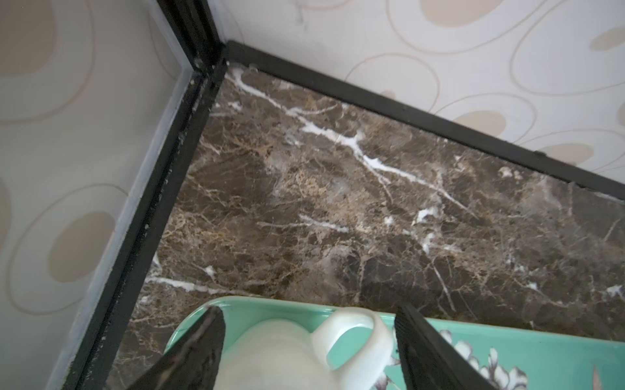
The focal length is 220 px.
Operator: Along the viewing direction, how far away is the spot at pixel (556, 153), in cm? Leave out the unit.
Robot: 26.2
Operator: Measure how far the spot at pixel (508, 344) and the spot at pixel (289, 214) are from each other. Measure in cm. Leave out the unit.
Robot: 22.9
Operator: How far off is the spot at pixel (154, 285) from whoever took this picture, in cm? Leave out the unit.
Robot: 17.5
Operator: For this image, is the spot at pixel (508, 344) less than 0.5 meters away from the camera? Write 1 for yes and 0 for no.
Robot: 1
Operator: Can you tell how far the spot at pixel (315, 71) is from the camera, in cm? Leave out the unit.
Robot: 24.3
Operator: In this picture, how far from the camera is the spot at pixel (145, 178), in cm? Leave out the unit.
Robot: 23.1
